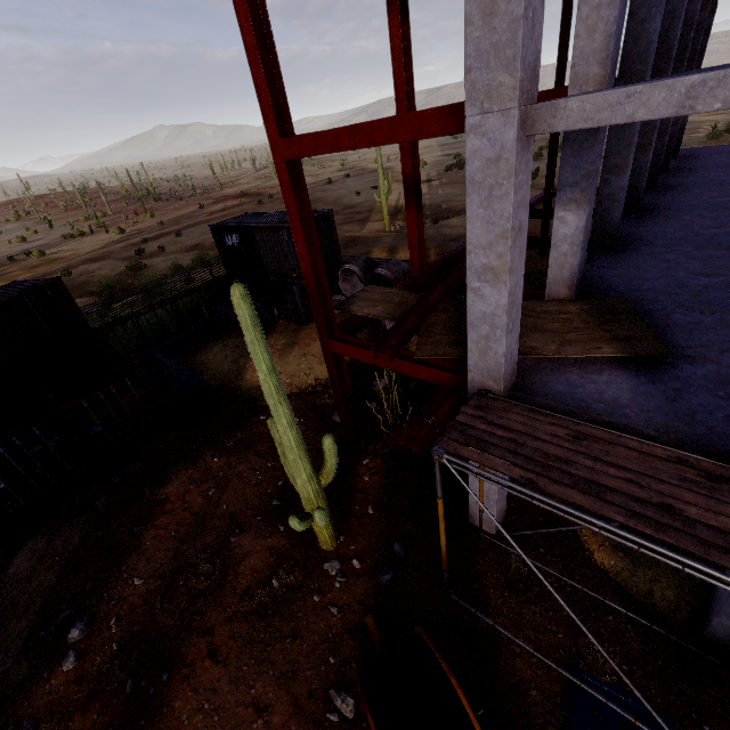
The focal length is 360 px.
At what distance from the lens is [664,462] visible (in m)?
4.32

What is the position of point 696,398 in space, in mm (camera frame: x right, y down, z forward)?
(4887, 496, 5383)

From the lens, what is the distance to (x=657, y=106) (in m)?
3.45

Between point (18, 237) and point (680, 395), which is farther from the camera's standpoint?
point (18, 237)

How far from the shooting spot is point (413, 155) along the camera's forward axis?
9484 mm

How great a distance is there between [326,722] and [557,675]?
381 centimetres

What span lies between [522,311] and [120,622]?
10856mm

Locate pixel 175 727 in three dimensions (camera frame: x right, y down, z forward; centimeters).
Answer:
(-317, 605, 610)

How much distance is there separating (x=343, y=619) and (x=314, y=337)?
37.2 ft

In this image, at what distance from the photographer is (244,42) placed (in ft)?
19.0

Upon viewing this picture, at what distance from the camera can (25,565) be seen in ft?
30.4

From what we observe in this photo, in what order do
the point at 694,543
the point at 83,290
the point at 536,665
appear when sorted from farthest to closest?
the point at 83,290 > the point at 536,665 > the point at 694,543

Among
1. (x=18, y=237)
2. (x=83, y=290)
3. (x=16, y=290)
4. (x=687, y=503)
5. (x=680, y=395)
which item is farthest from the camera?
(x=18, y=237)

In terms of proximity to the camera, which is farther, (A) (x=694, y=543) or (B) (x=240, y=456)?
(B) (x=240, y=456)

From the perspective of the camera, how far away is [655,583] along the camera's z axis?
661cm

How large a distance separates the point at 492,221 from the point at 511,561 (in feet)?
21.7

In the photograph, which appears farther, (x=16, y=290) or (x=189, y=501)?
(x=16, y=290)

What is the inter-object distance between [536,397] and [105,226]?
89.3 metres

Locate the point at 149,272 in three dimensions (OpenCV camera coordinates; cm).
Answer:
(-2551, -1103, 4331)

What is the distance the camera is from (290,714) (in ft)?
19.9

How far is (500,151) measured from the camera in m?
4.20

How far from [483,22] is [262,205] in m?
80.6

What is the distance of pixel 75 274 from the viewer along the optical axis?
157ft
